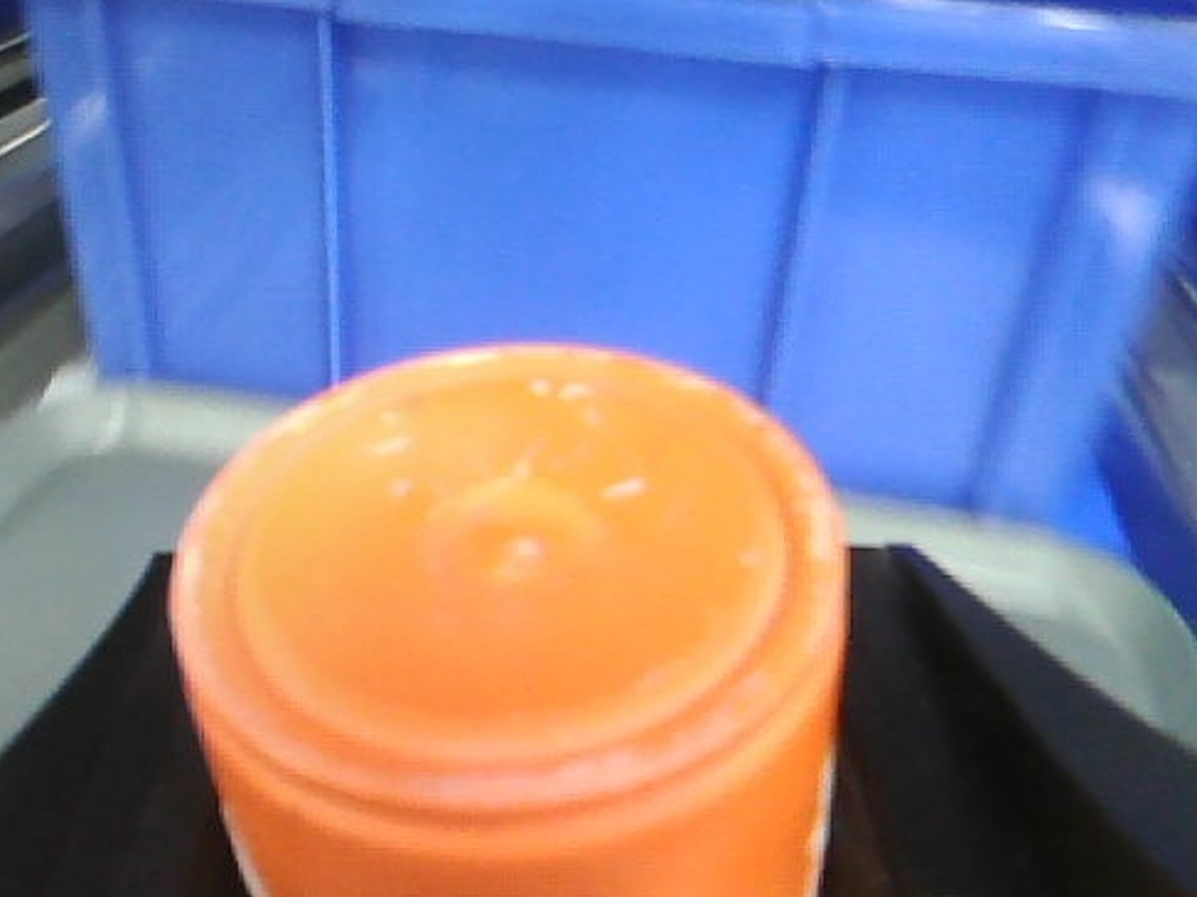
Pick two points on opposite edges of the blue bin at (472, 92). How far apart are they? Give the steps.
Physical size ≈ 32.2 cm
Edges: (31, 24), (1182, 203)
Size in pixels = √((1182 - 31)² + (203 - 24)²) = 1165 px
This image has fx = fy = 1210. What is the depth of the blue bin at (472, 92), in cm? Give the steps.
Distance from the camera = focal length · physical size / size in pixels = 1210 · 32.2 / 1165 = 33.4 cm
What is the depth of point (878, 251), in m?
0.350
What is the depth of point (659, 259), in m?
0.368
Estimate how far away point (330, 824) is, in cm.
7.4
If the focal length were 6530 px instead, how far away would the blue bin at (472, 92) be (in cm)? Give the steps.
Distance from the camera = focal length · physical size / size in pixels = 6530 · 32.2 / 1165 = 180.5 cm
